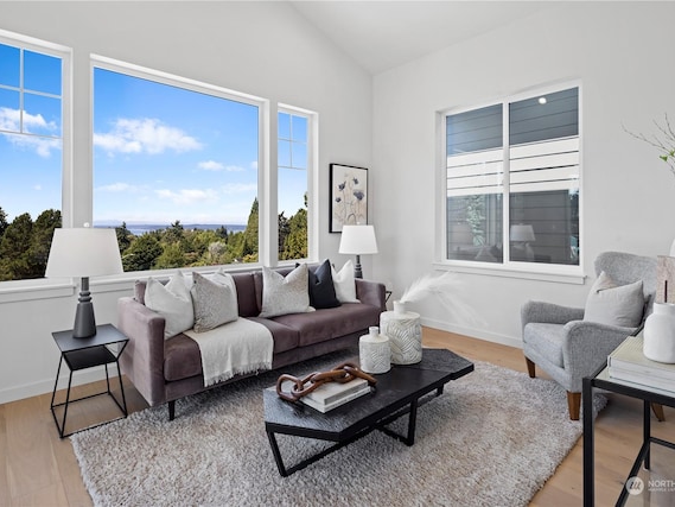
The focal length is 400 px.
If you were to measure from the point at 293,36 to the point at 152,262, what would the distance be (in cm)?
280

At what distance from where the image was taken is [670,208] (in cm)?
303

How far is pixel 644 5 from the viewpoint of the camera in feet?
10.2

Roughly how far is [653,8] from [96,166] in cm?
452

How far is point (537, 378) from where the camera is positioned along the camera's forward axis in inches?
122

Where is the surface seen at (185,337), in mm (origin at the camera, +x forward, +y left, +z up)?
(2633, 996, -552)

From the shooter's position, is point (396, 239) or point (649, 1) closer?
point (649, 1)

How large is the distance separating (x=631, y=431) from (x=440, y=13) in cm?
379

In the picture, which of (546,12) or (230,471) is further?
(546,12)

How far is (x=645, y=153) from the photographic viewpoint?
10.3ft

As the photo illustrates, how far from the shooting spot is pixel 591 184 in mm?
3446

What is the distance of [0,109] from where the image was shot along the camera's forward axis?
2.82m

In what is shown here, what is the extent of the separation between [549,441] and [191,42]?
4.06 meters

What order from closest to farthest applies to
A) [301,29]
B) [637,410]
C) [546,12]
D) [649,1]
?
[637,410] < [649,1] < [546,12] < [301,29]

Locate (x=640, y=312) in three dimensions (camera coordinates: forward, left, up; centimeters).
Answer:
(260, -194, -38)

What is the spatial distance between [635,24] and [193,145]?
12.6 feet

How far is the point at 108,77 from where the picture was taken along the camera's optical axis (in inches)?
130

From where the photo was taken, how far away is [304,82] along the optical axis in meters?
4.46

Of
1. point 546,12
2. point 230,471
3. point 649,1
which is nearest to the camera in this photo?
point 230,471

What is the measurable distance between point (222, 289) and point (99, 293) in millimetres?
1025

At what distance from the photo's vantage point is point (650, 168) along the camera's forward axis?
313 cm

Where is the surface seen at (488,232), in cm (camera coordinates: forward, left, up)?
(430, -160, 23)
